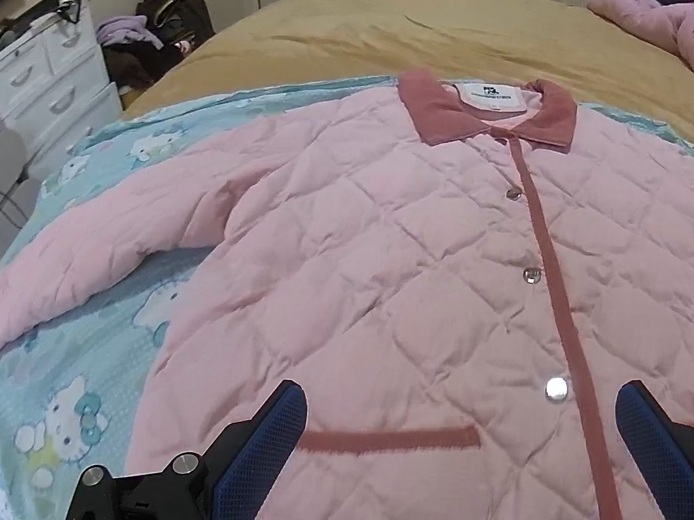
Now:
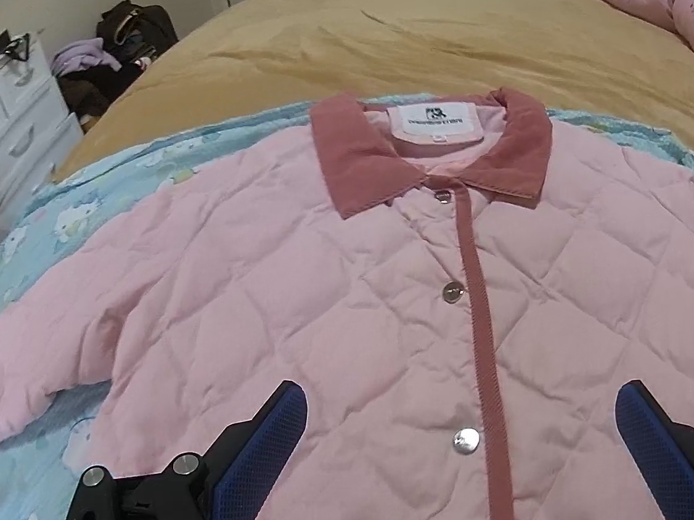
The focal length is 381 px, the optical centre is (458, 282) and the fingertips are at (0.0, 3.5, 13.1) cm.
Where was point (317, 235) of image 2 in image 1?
[410, 153]
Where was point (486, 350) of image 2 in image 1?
[542, 227]
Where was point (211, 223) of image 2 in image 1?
[321, 139]
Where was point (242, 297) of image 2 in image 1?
[352, 185]
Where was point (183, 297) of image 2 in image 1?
[302, 180]
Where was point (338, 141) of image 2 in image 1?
[423, 97]
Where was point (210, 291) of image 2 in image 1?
[325, 179]
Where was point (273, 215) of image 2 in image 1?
[374, 139]
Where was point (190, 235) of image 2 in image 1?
[303, 144]
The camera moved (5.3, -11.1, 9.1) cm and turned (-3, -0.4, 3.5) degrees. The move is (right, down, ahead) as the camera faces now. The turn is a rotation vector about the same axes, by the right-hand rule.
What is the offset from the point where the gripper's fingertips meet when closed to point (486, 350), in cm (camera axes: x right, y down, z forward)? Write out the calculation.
Match in image 1: (542, 227)
Lens distortion: small
Without the rotation = (542, 227) rotated by (3, 0.4, -3.5) degrees = (541, 201)
Parallax in y = 201 − 350 = -149 px
Pixels from centre = 201 − 282 = -81 px
Depth = (focal length × move down − pixels from centre × move ahead) / parallax = (381 × (-11.1) − (-81) × 9.1) / (-149) = (-4229.1 − (-737.1)) / (-149) = -3492 / (-149) = 23.4 cm
Right of the camera = (x − centre x) × depth / focal length = (486 − 458) × 23.4 / 381 = 1.7 cm
Down from the camera = (y − centre y) × depth / focal length = (350 − 282) × 23.4 / 381 = 4.2 cm
From the fingertips = (right, down, depth) − fingertips = (1.7, 4.2, 23.4) − (0.0, 3.5, 13.1) = (1.7, 0.7, 10.3) cm
If I closed now, would that point be between the fingertips? no
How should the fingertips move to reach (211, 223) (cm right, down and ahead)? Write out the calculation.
Match in image 1: (321, 139)
Lens distortion: too large to triangulate
Estimated depth ≈ 26.4 cm
Right of the camera ≈ -20.5 cm
Down from the camera ≈ -4.8 cm
From the fingertips = (right, down, depth) − fingertips = (-20.5, -4.8, 26.4) − (0.0, 3.5, 13.1) = (-20.5, -8.3, 13.3) cm
If I closed now, would that point be between the fingertips? no
